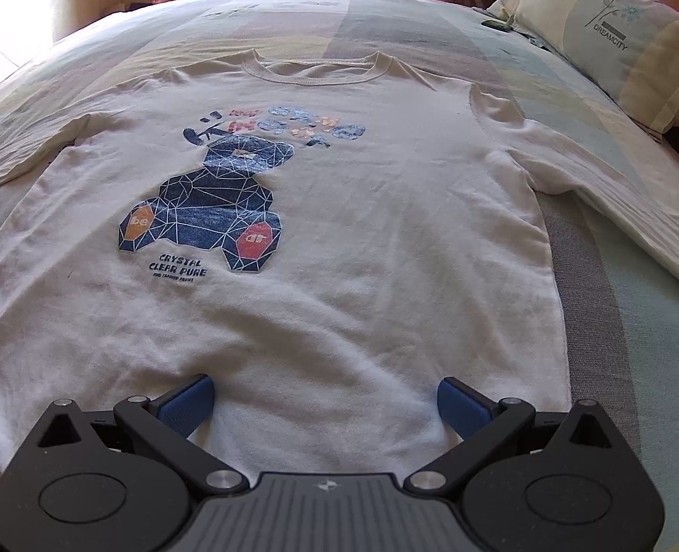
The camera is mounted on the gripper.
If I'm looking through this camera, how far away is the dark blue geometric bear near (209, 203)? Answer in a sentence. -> In camera coordinates, the dark blue geometric bear near (209, 203) has a depth of 20.3 centimetres.
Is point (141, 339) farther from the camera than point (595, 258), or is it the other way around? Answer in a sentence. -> Comparing point (141, 339) with point (595, 258), the object at greater depth is point (595, 258).
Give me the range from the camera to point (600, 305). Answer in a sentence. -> The image puts point (600, 305) at a depth of 17.7 centimetres.
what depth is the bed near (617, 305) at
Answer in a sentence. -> From where the picture was taken, the bed near (617, 305) is about 17.8 centimetres away.
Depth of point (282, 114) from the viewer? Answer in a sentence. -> From the lens, point (282, 114) is about 26.7 centimetres away.
